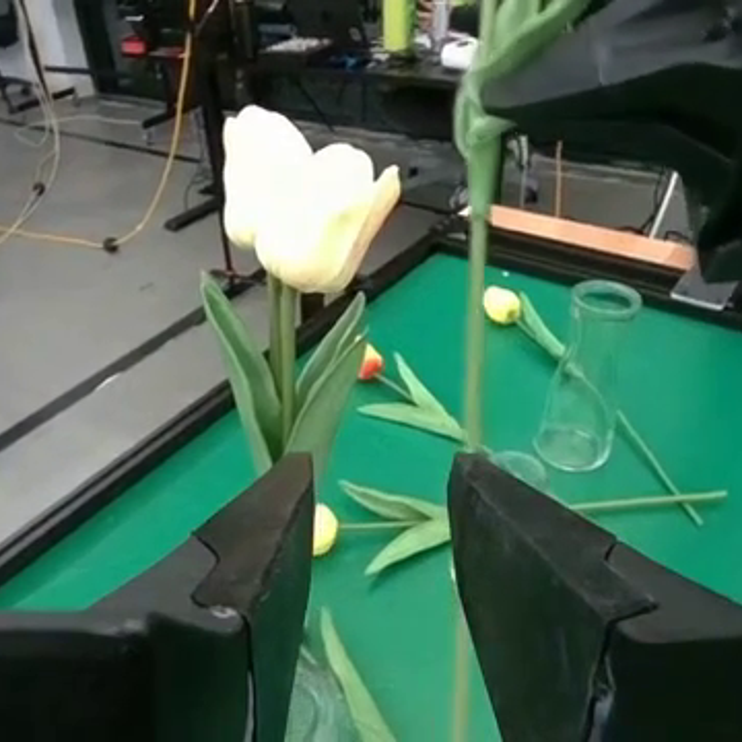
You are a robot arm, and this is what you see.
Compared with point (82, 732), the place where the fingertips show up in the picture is higher.
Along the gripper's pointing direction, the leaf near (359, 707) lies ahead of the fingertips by 0.195 m.
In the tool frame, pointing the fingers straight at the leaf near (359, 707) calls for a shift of 0.018 m to the right and 0.251 m down.
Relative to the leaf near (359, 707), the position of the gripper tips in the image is higher.
